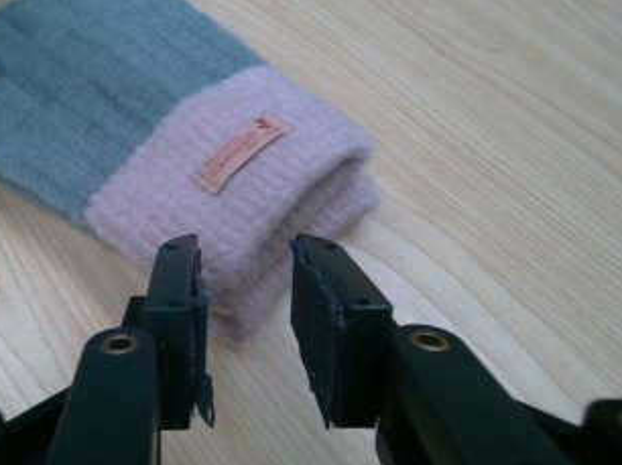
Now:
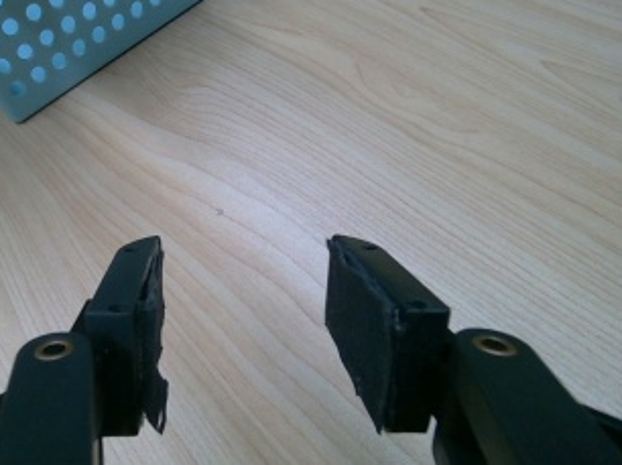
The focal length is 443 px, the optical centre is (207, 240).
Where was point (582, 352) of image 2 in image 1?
[596, 277]
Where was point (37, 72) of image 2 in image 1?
out of view
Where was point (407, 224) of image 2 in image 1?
[431, 138]
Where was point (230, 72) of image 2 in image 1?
out of view
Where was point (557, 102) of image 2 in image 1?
[578, 32]
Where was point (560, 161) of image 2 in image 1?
[579, 91]
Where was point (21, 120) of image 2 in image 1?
out of view
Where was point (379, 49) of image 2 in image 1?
out of view
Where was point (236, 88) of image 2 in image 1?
out of view
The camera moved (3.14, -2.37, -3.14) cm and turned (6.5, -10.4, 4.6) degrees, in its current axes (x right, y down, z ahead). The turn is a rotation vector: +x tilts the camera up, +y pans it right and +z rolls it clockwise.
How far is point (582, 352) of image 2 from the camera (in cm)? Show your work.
Same point in image 1: (596, 277)
Lens distortion: small
Without the rotation = (596, 277) rotated by (-6.5, 10.4, -4.6) degrees = (780, 299)
Parallax in x = 780 - 582 = 198 px
Pixels from centre = 780 - 207 = 573 px
Depth = (focal length * move right - pixels from centre * move ahead) / parallax = (443 * 3.14 - 573 * (-3.14)) / 198 = (1391.02 - (-1799.22)) / 198 = 3190.24 / 198 = 16.1 cm
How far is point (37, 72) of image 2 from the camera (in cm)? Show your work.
Same point in image 1: out of view, so can't triangulate
Depth by eye ~ 25.5 cm
